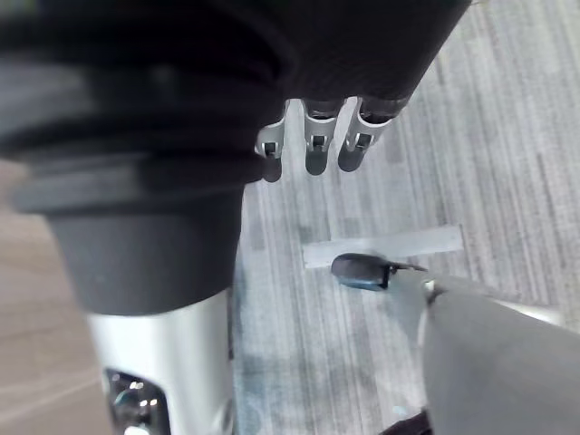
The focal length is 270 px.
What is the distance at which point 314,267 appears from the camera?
22.62 inches

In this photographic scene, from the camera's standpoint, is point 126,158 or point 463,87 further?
point 463,87

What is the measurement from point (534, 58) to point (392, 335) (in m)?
0.60

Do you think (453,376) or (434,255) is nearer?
(453,376)

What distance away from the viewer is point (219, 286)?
0.188 feet

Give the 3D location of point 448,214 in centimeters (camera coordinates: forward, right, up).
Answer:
(52.3, 31.3, 2.6)

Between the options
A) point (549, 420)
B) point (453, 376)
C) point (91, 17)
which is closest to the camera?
point (91, 17)

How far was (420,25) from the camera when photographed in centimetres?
6.1

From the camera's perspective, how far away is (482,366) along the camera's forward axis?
0.452 feet

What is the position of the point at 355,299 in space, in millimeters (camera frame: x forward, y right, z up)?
(549, 144, -143)

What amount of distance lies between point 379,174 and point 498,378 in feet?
1.57

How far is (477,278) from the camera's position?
503 millimetres

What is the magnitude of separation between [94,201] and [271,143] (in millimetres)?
119

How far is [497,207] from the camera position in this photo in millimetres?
504

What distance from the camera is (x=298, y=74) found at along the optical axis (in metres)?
0.07

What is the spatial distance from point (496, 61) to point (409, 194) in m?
0.31

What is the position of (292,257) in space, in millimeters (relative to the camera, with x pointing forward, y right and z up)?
(588, 18, -64)

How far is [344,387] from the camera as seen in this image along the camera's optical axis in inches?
21.25

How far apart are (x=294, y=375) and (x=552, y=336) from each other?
1.690ft

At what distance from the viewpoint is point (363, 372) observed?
53.4 cm

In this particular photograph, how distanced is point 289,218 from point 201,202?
21.51 inches

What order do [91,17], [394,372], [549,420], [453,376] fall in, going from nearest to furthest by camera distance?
[91,17]
[549,420]
[453,376]
[394,372]

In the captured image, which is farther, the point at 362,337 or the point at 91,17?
the point at 362,337
